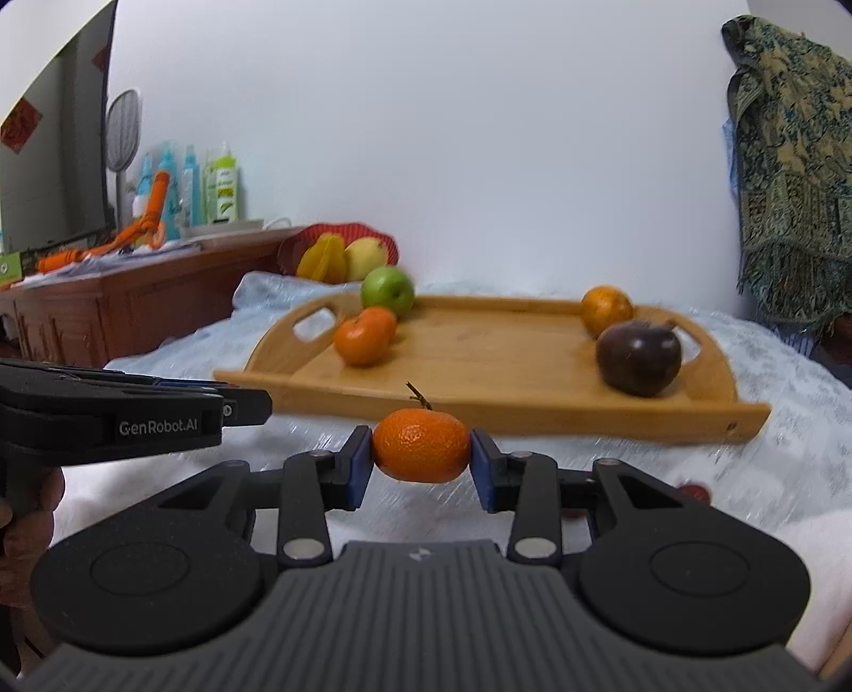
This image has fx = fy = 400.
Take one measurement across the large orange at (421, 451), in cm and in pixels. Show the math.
Actual span ≈ 2.6 cm
Endpoints: (421, 408), (421, 482)
Span in the image = 482 - 408 = 74 px
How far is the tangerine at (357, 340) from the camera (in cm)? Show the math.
Actual span ≈ 4.2 cm
Endpoints: (334, 346), (387, 334)
Span in the image = √((387 - 334)² + (346 - 334)²) = 54 px
Depth = focal length × actual span / span in the image = 400 × 4.2 / 54 = 31.1 cm
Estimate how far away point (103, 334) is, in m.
0.39
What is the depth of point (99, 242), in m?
0.61
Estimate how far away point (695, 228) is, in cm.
63.3
